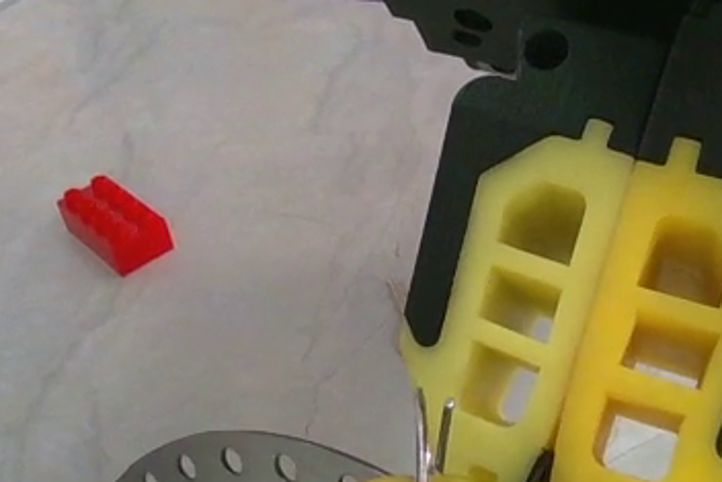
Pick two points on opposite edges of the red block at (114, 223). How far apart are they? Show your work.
True span ~ 3.5 cm
Edges: (92, 251), (136, 199)
Span in pixels = sqrt((136 - 92)**2 + (251 - 199)**2) = 68 px
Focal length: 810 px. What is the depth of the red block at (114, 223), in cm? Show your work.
Distance = focal length * true span / span in pixels = 810 * 3.5 / 68 = 41.7 cm
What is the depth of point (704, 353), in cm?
10.2
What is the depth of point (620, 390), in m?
0.103
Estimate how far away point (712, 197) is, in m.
0.098
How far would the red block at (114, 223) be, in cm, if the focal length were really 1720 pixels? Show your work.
Distance = focal length * true span / span in pixels = 1720 * 3.5 / 68 = 88.5 cm
